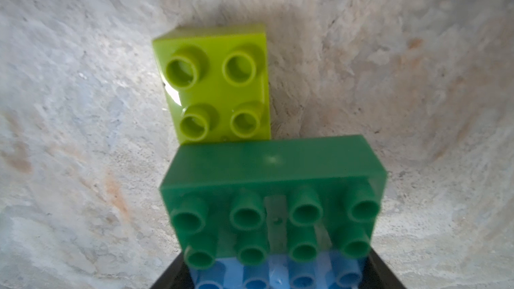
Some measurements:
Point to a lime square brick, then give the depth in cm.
(218, 84), 6.4 cm
